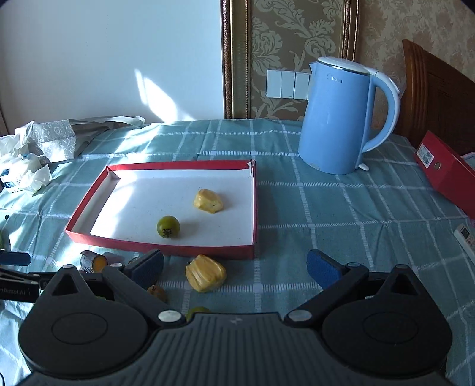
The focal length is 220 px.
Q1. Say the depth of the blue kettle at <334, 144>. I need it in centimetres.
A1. Approx. 40.7 centimetres.

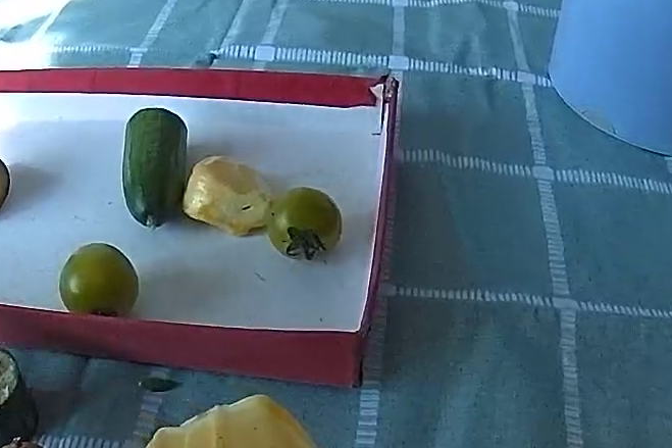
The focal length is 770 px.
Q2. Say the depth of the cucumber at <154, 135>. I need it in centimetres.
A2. Approx. 38.7 centimetres.

